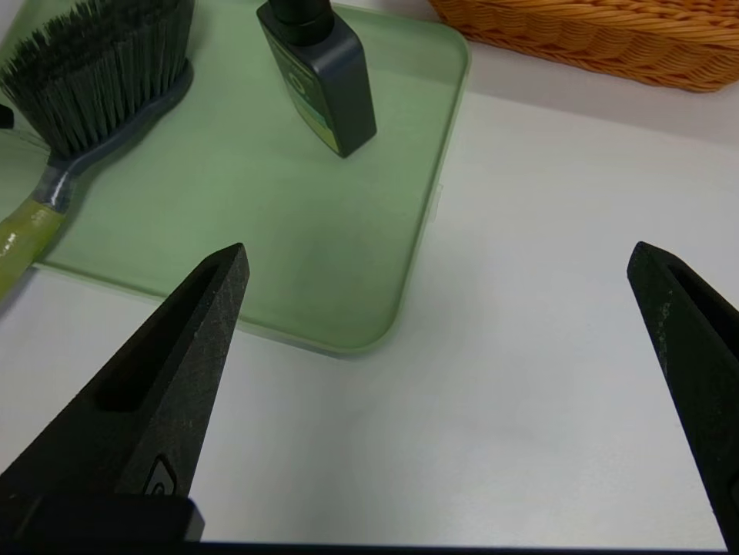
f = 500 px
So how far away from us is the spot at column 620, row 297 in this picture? Its depth is about 32.9 cm.
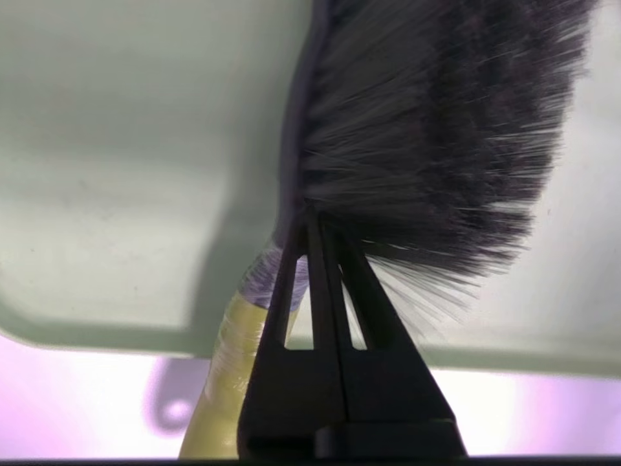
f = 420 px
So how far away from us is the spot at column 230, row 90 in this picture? Its depth is about 16.0 cm.
